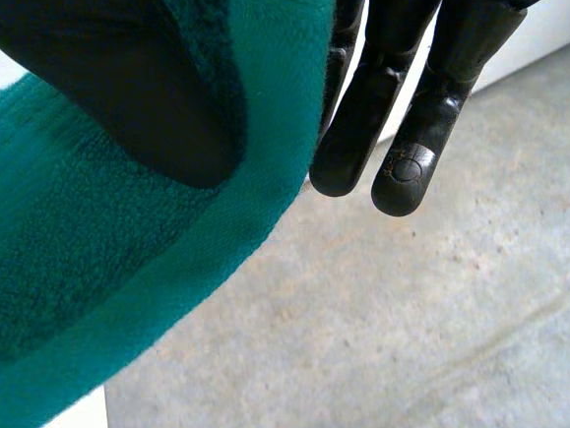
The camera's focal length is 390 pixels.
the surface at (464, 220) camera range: 853 millimeters
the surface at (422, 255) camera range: 827 millimeters
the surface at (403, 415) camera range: 652 millimeters
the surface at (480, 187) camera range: 895 millimeters
